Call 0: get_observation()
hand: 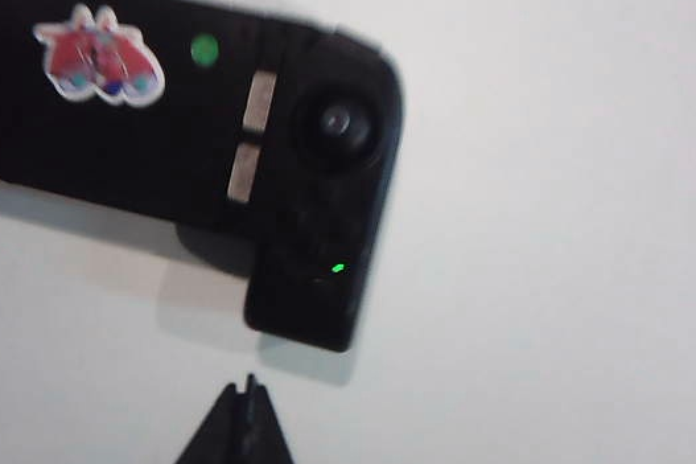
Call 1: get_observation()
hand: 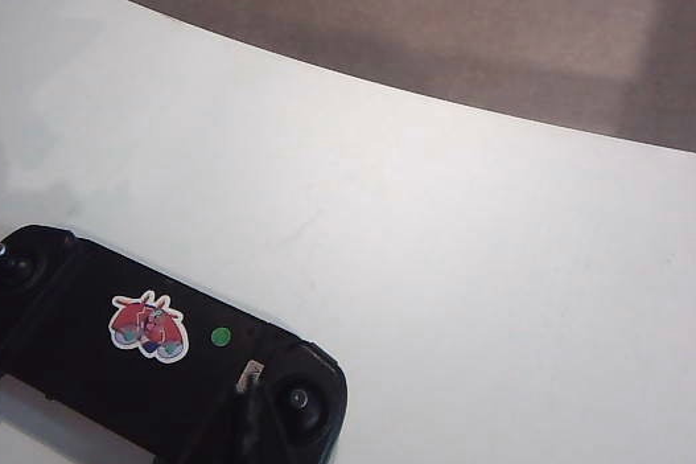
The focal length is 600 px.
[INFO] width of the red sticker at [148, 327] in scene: 0.039 metres
